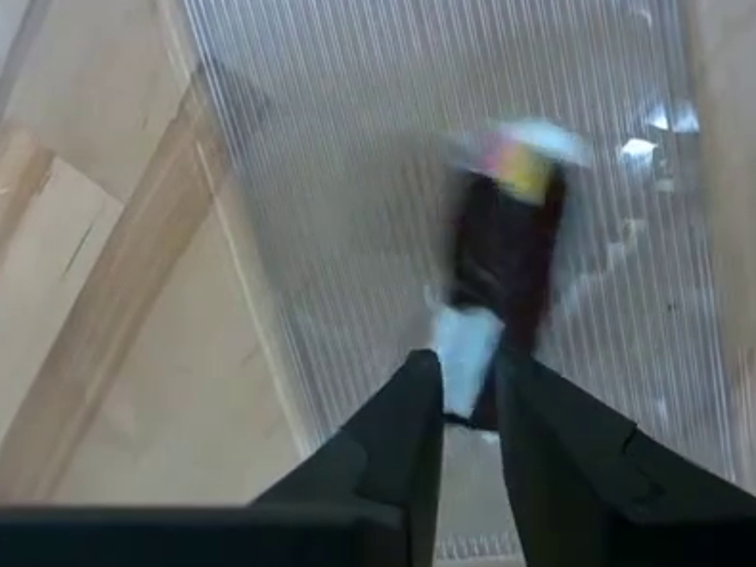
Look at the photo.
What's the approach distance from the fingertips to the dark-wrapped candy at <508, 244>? 2.1 in
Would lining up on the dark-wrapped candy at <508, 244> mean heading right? Yes
